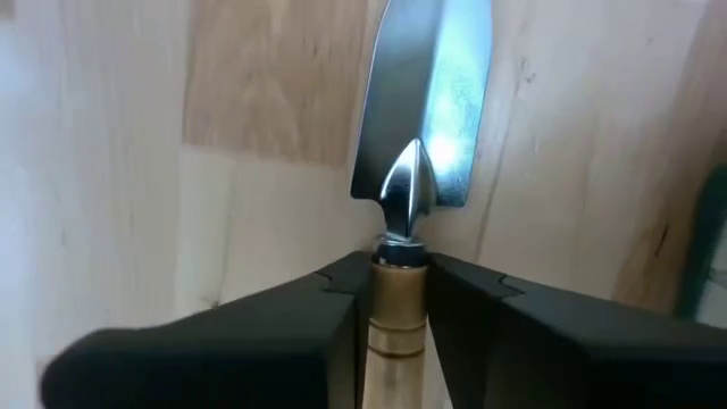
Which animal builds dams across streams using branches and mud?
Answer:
The beaver
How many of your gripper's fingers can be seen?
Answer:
Two gripper fingers can be seen.
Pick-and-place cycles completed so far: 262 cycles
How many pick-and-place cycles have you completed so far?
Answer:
262 cycles
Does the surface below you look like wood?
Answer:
Yes, it does.
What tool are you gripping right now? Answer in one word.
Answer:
Trowel
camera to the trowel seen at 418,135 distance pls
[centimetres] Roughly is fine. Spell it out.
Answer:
Nine centimetres.
